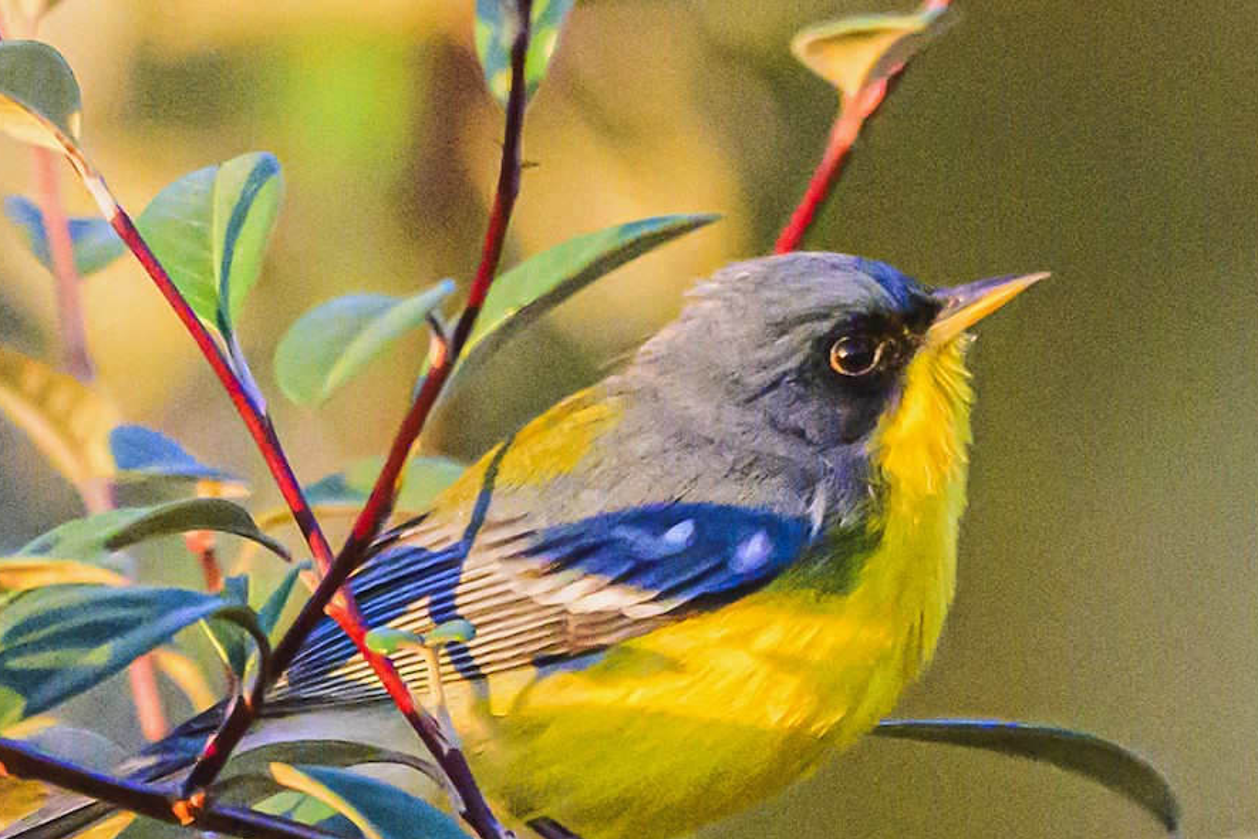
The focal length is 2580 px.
<question>Could you tell me how long the green leaf at (1054, 752) is in the real world? Report lengths in millimeters.</question>
<answer>It's 23 mm long.</answer>
<question>Need depth of the bird at (658, 569) from the camera. Report lengths in millimeters.</question>
<answer>Roughly 229 mm.</answer>
<question>Can you tell how far the yellow-green leaf at (31, 403) is from the camera? Report lengths in millimeters.</question>
<answer>Around 210 mm.</answer>
